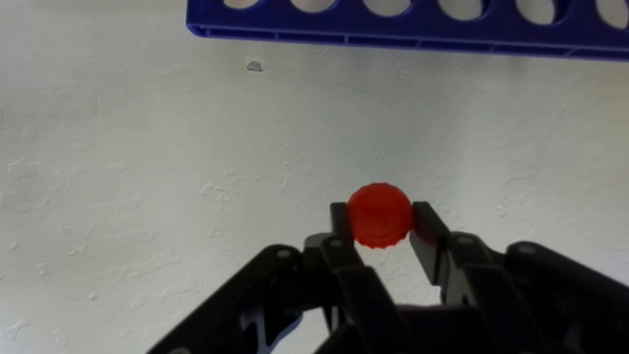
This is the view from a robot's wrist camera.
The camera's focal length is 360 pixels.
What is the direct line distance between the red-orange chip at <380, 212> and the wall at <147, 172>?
About 227 millimetres.
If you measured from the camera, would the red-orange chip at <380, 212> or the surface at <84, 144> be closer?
The red-orange chip at <380, 212> is closer to the camera.
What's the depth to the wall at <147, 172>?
306 millimetres, roughly.
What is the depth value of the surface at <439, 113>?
Approximately 327 millimetres.
